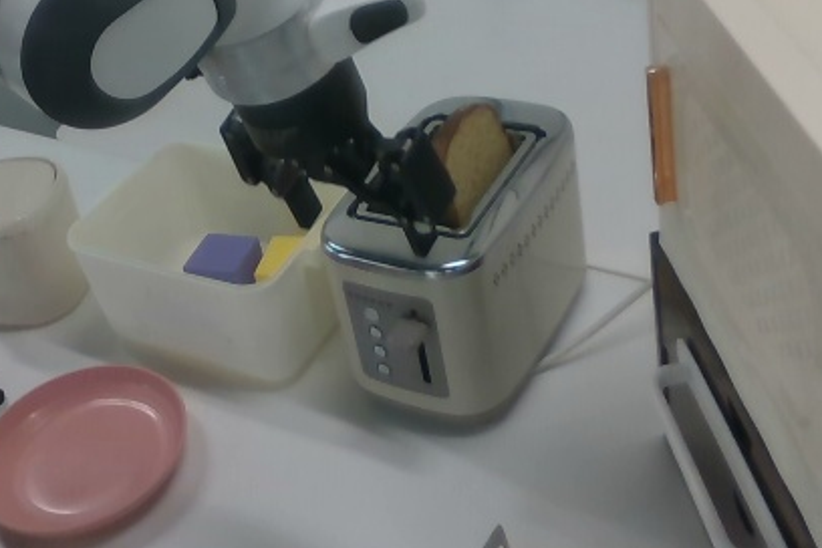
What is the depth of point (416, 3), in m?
0.658
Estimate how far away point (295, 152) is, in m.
0.706
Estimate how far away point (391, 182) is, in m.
0.747
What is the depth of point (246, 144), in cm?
78.1
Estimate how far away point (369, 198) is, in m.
0.741
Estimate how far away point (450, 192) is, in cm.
74.0
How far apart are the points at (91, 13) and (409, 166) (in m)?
0.232
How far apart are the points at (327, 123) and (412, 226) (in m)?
0.107
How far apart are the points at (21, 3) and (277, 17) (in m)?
0.137
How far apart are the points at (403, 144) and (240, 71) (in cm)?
11.5
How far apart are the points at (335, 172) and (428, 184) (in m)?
0.056
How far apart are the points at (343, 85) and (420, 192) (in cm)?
8.0
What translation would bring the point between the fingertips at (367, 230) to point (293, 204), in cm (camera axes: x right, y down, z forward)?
-5.0, -1.7, 0.1
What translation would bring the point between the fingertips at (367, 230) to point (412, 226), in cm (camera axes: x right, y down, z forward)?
2.3, -0.5, -5.3
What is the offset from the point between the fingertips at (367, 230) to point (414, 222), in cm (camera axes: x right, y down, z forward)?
2.3, -0.8, -6.5
